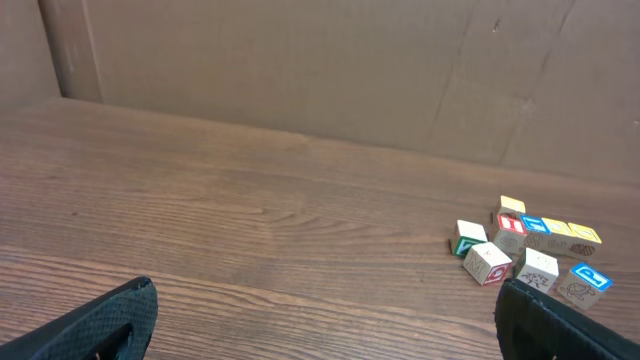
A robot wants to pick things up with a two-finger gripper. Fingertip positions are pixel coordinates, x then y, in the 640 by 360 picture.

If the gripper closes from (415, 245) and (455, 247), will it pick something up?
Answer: No

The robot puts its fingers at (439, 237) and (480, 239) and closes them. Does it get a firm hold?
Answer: Yes

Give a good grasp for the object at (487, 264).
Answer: [[444, 231], [500, 286]]

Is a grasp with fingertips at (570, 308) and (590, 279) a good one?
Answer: Yes

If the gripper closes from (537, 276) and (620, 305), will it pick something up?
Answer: No

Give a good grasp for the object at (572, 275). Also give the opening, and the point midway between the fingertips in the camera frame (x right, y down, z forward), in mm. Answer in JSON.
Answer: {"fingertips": [[554, 280], [600, 311]], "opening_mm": 43, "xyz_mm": [264, 118, 333]}

